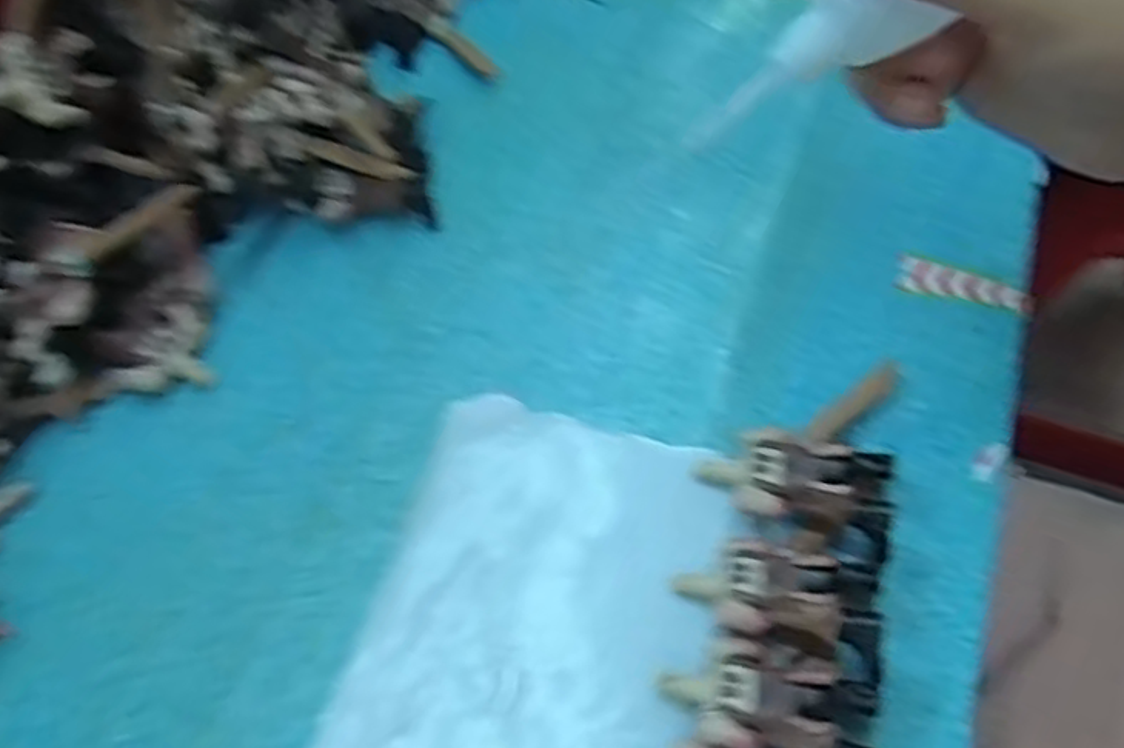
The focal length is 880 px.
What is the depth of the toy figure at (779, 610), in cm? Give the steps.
Opposite edges: (673, 579), (881, 653)
True size ~ 6.8 cm
Apparent size = sqrt((881 - 673)**2 + (653 - 579)**2) = 221 px
Distance = focal length * true size / apparent size = 880 * 6.8 / 221 = 27.1 cm
